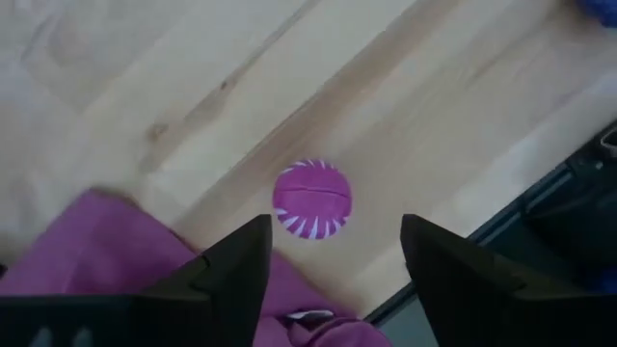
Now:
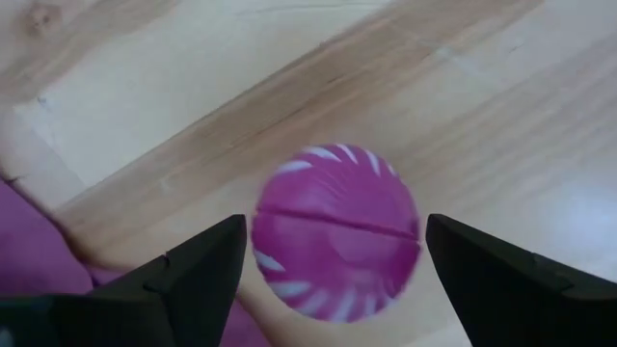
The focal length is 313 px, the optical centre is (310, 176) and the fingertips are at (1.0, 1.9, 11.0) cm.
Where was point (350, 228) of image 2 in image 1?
[315, 191]
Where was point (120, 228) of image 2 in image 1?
[205, 227]
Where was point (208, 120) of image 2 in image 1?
[244, 160]
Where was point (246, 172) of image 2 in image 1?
[265, 184]
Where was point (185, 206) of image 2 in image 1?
[237, 208]
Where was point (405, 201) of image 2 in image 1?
[341, 180]
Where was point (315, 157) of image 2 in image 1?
[296, 165]
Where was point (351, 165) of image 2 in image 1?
[312, 167]
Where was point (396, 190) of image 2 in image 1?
[335, 175]
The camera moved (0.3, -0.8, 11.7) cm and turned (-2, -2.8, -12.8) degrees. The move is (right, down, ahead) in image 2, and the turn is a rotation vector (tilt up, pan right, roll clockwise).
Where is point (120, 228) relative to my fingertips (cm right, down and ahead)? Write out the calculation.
Match in image 1: (205, 227)
Lens distortion: small
With the camera's turn undone = (205, 227) rotated by (2, 2.8, 12.8) degrees = (215, 193)
Shift in x = 215 - 120 = 95 px
Pixels from centre = 215 - 310 = -95 px
Depth = (focal length · move right - pixels from centre · move ahead) / shift = (313 · 0.3 - (-95) · 11.7) / 95 = (93.9 - (-1111.5)) / 95 = 1205.4 / 95 = 12.7 cm
Right of the camera ≈ -7.9 cm
Down from the camera ≈ 2.1 cm
From the fingertips = (right, down, depth) - fingertips = (-7.9, 2.1, 12.7) - (1.0, 1.9, 11.0) = (-8.9, 0.2, 1.7) cm
Between the fingers? no
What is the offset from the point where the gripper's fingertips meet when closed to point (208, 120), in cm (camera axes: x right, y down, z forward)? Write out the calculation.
Match in image 1: (244, 160)
Lens distortion: small
With the camera's turn undone = (244, 160) rotated by (2, 2.8, 12.8) degrees = (266, 137)
Shift in x = 266 - 208 = 58 px
Pixels from centre = 266 - 310 = -44 px
Depth = (focal length · move right - pixels from centre · move ahead) / shift = (313 · 0.3 - (-44) · 11.7) / 58 = (93.9 - (-514.8)) / 58 = 608.7 / 58 = 10.5 cm
Right of the camera = (x - centre x) · depth / focal length = (208 - 310) · 10.5 / 313 = -3.4 cm
Down from the camera = (y - centre y) · depth / focal length = (120 - 176) · 10.5 / 313 = -1.9 cm
From the fingertips = (right, down, depth) - fingertips = (-3.4, -1.9, 10.5) - (1.0, 1.9, 11.0) = (-4.4, -3.8, -0.5) cm
Between the fingers? no
